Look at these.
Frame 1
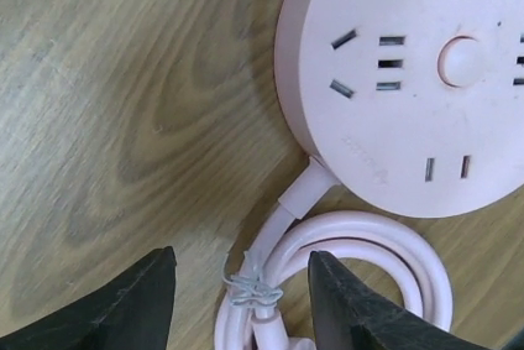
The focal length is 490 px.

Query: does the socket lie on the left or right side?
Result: right
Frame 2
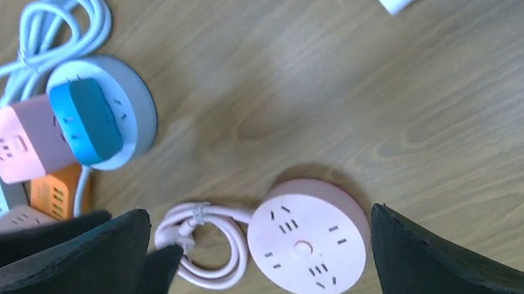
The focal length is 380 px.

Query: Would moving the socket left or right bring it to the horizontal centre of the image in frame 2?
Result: right
